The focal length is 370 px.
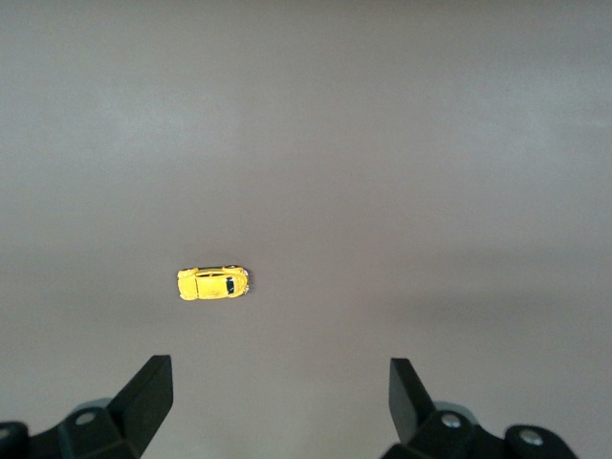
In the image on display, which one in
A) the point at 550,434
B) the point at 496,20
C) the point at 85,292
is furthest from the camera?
the point at 85,292

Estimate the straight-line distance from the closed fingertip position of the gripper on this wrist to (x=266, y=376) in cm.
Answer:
47.1

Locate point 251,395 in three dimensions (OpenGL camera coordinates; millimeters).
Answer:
(-94, -270, -604)

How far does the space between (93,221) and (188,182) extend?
16.5 centimetres

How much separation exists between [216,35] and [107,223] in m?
0.321

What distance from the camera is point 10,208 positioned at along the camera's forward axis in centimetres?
56.6

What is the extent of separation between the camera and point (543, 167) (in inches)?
20.67

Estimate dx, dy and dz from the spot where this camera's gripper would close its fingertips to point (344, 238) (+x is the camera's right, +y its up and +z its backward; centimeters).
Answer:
(6.5, 4.8, -39.1)

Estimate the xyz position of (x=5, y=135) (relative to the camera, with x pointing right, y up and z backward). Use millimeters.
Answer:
(-453, 143, -548)

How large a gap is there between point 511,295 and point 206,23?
595 millimetres

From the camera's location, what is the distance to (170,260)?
572mm

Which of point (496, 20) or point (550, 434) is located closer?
point (550, 434)

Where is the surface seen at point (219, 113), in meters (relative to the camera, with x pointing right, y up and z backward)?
(-0.128, 0.169, -0.531)

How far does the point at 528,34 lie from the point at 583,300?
39.3cm

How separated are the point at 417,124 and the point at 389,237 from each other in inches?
6.55

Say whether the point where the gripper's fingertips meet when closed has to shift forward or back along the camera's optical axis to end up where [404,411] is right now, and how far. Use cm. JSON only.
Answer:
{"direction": "back", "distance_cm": 3.8}

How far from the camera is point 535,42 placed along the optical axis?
1.636ft

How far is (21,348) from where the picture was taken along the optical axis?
0.605 meters

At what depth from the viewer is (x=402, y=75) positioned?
51.3 centimetres

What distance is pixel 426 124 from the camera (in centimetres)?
52.3

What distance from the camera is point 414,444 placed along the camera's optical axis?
0.097 metres

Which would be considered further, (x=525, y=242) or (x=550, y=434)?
(x=525, y=242)

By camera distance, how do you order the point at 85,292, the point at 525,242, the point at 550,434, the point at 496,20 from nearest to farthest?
the point at 550,434
the point at 496,20
the point at 525,242
the point at 85,292

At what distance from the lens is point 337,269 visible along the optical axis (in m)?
0.563

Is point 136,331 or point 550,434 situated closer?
point 550,434

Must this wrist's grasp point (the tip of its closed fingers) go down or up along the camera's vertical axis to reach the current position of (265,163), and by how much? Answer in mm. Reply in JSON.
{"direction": "up", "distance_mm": 159}

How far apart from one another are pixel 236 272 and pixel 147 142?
0.758 feet
